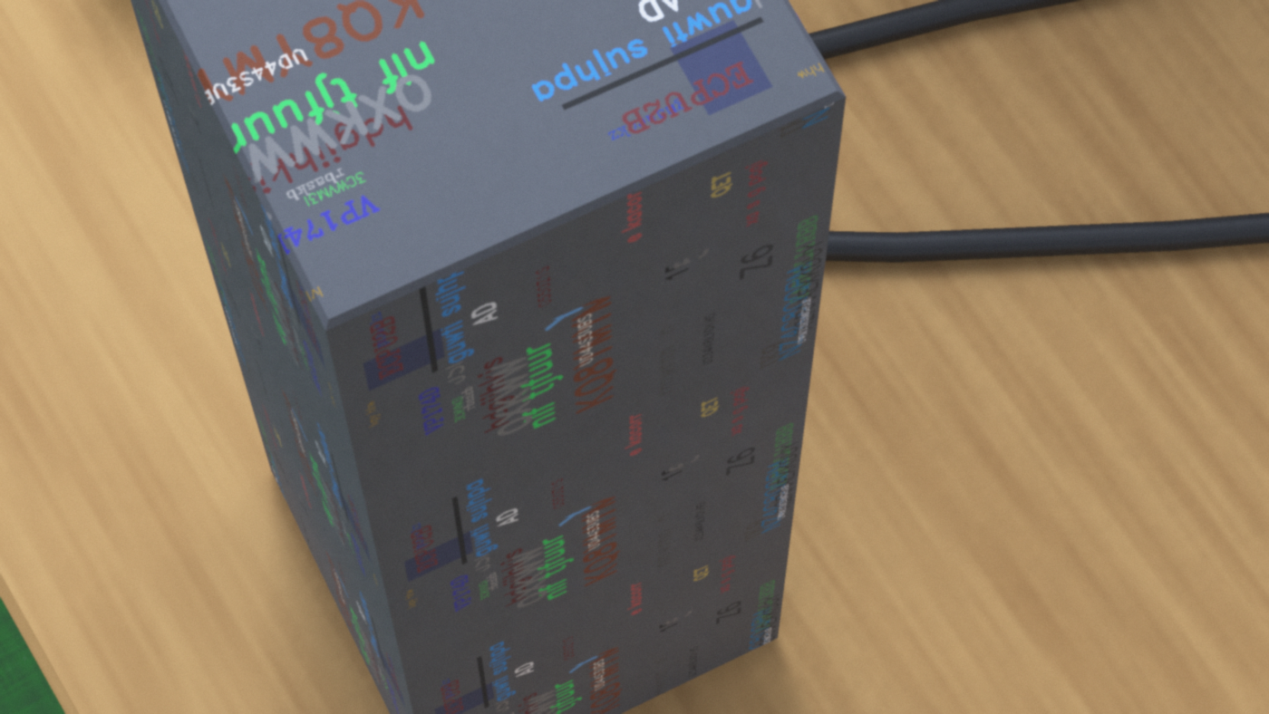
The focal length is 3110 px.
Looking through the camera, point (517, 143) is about 0.356m away.
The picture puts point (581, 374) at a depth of 0.394m.
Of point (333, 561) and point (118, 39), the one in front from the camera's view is point (333, 561).
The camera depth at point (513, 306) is 0.366m.
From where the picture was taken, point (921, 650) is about 0.540m away.
